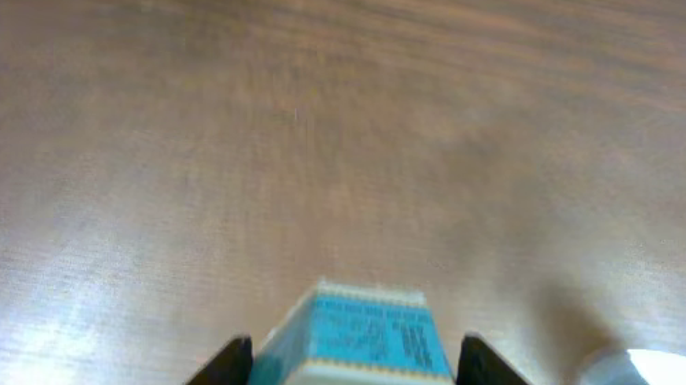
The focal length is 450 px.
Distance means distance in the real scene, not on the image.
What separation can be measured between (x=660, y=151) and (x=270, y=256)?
16.3 cm

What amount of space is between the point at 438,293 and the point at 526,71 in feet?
0.321

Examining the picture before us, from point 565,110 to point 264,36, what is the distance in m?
0.117

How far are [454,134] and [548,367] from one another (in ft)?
0.394

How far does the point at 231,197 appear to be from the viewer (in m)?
0.186

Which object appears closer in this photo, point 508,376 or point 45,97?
point 508,376

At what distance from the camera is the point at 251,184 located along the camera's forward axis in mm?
183

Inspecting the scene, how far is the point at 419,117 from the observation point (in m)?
0.171

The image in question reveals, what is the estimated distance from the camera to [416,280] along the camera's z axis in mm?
191

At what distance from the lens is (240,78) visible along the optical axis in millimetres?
171

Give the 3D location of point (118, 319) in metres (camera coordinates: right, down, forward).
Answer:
(-0.103, 0.059, 0.207)

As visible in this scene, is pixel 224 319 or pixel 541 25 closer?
pixel 541 25

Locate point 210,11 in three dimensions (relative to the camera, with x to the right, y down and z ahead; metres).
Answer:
(-0.048, -0.066, 0.165)

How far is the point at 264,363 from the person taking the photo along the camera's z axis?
0.086m

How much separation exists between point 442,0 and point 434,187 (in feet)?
0.228

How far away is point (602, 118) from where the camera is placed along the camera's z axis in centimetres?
16.7

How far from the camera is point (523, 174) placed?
0.175 m

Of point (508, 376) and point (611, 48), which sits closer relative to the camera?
point (508, 376)

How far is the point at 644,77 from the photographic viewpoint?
0.161m

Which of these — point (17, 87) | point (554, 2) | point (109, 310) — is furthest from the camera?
point (109, 310)

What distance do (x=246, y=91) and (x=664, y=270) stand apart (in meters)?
0.190

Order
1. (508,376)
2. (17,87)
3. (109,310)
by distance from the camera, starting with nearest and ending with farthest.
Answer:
(508,376), (17,87), (109,310)

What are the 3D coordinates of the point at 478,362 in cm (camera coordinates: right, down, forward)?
(2.4, 3.1, 7.8)
